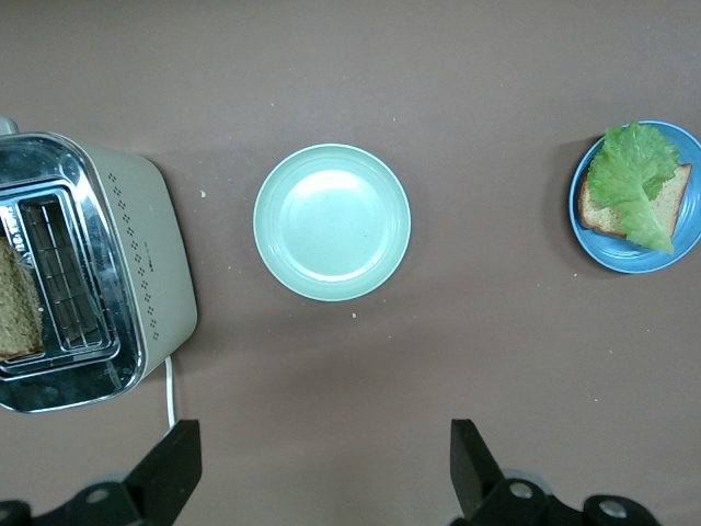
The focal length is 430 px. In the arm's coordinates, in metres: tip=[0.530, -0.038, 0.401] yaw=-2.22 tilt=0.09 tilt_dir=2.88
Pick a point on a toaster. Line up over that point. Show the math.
Toaster: pixel (91, 229)
Going straight down, the gripper lands at: (336, 263)
Error right in the picture ~ -0.212 m
Error up in the picture ~ 0.064 m
Picture right, in the arm's axes = (cos(yaw), sin(yaw)) = (cos(-2.22), sin(-2.22)) = (-0.605, -0.797)
Picture up, in the arm's axes = (-sin(yaw), cos(yaw)) = (0.797, -0.605)
Move = error right * picture right + error up * picture up = -0.212 * (-0.605, -0.797) + 0.064 * (0.797, -0.605) = (0.179, 0.130) m
Goal = tip + move = (0.530, -0.038) + (0.179, 0.130) = (0.709, 0.092) m
Distance to move = sqrt(0.179**2 + 0.130**2) = 0.221 m
Lined up before the move (within 0.02 m)? 0.221 >= 0.02, so no
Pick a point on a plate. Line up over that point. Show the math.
Plate: pixel (332, 218)
Going straight down, the gripper lands at: (336, 263)
Error right in the picture ~ -0.003 m
Error up in the picture ~ 0.059 m
Picture right, in the arm's axes = (cos(yaw), sin(yaw)) = (cos(-2.22), sin(-2.22)) = (-0.605, -0.797)
Picture up, in the arm's axes = (-sin(yaw), cos(yaw)) = (0.797, -0.605)
Move = error right * picture right + error up * picture up = -0.003 * (-0.605, -0.797) + 0.059 * (0.797, -0.605) = (0.049, -0.033) m
Goal = tip + move = (0.530, -0.038) + (0.049, -0.033) = (0.579, -0.071) m
Distance to move = sqrt(0.049**2 + (-0.033)**2) = 0.059 m
Lined up before the move (within 0.02 m)? 0.059 >= 0.02, so no
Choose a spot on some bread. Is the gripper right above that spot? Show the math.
Bread: pixel (20, 307)
Going straight down, the gripper lands at: (336, 263)
Error right in the picture ~ -0.282 m
Error up in the picture ~ -0.004 m
Picture right, in the arm's axes = (cos(yaw), sin(yaw)) = (cos(-2.22), sin(-2.22)) = (-0.605, -0.797)
Picture up, in the arm's axes = (-sin(yaw), cos(yaw)) = (0.797, -0.605)
Move = error right * picture right + error up * picture up = -0.282 * (-0.605, -0.797) + (-0.004) * (0.797, -0.605) = (0.167, 0.227) m
Goal = tip + move = (0.530, -0.038) + (0.167, 0.227) = (0.697, 0.189) m
Distance to move = sqrt(0.167**2 + 0.227**2) = 0.282 m
Lined up (within 0.02 m)? 0.282 >= 0.02, so no
